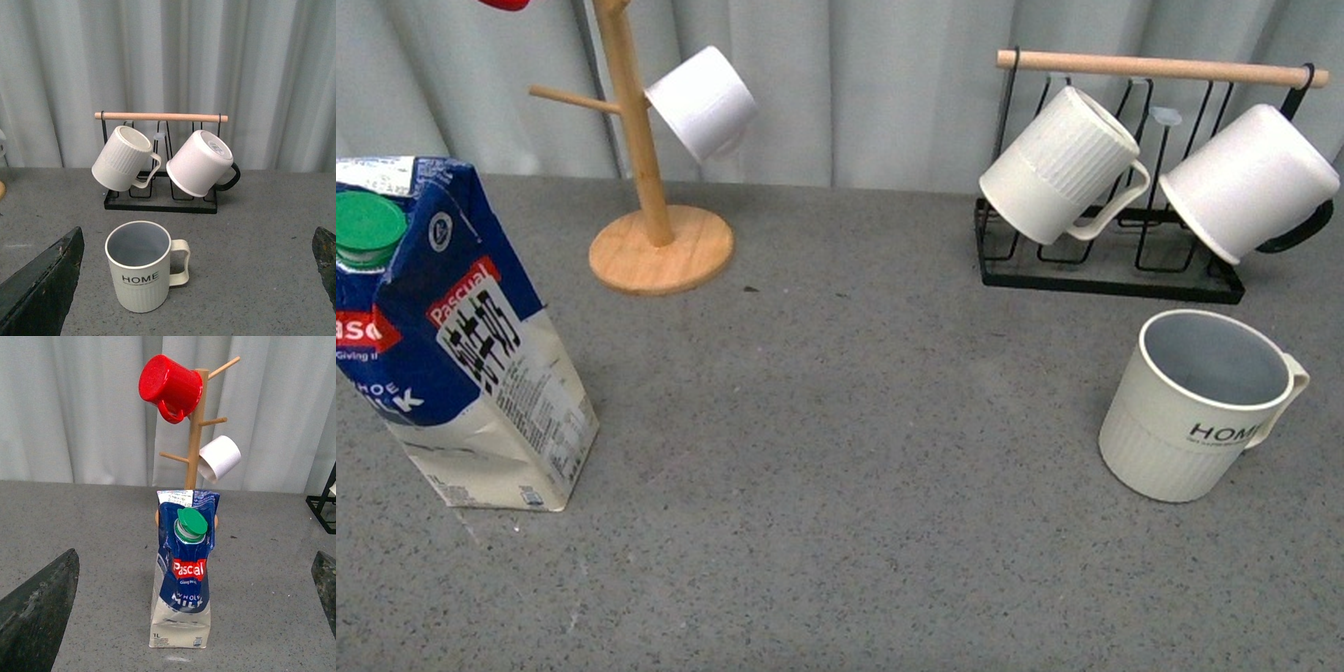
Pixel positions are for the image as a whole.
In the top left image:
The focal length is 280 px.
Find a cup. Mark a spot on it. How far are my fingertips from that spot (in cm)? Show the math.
Where the fingertips would meet: pixel (191, 233), depth: about 10.0 cm
Cup: pixel (143, 266), depth: about 32.1 cm
Forward = object depth - fingertip depth = 32.1 - 10.0 = 22.1 cm
Right of the fingertips: about -3.8 cm
Down from the fingertips: about 8.8 cm
Distance = sqrt(forward^2 + right^2 + down^2) = sqrt(22.1^2 + (-3.8)^2 + 8.8^2) = 24.1 cm
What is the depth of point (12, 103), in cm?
60.3
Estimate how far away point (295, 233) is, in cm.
49.7
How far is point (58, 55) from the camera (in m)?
0.569
